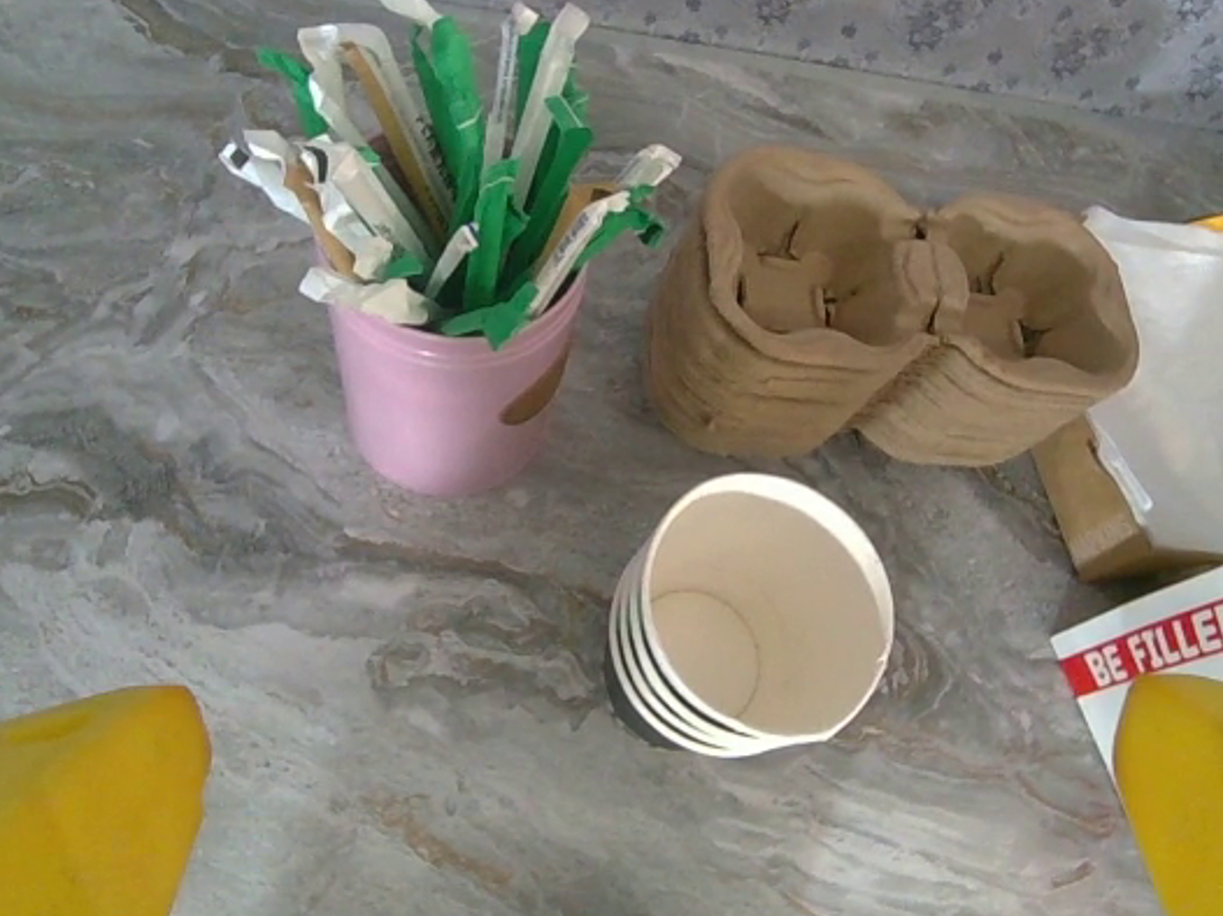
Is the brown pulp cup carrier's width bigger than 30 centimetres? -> No
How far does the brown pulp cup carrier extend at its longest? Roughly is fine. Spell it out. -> Twenty-two centimetres
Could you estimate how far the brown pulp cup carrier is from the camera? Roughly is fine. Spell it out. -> Forty centimetres
